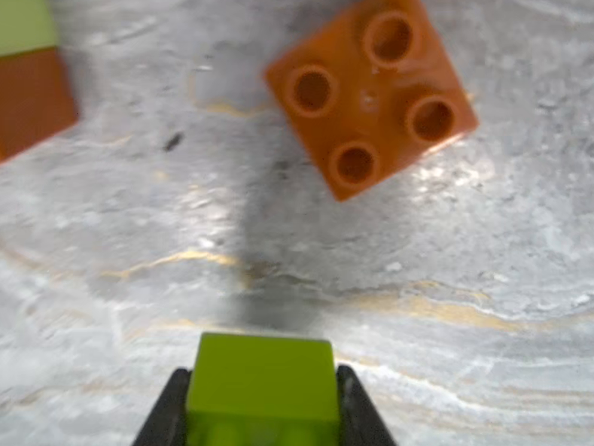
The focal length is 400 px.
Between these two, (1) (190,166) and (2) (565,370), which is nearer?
(1) (190,166)

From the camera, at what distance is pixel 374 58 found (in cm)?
6.9

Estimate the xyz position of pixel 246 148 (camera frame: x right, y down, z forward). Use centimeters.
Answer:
(-1.3, -1.8, 10.2)

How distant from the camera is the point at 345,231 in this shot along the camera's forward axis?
11.1cm

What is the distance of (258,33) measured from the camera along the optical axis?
0.089 m

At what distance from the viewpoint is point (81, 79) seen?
3.75 inches

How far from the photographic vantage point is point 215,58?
92 millimetres

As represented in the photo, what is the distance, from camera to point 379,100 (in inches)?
2.94

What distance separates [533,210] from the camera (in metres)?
0.106

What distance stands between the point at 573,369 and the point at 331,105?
107 millimetres

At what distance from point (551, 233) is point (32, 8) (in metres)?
0.135

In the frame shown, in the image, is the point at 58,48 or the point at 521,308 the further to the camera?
the point at 521,308

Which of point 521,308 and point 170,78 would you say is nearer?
point 170,78

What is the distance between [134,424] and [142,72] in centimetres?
11.7

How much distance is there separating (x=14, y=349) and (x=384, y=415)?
0.413 feet

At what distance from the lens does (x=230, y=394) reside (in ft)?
0.285

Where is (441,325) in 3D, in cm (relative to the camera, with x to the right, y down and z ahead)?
(4.0, 2.6, 12.3)
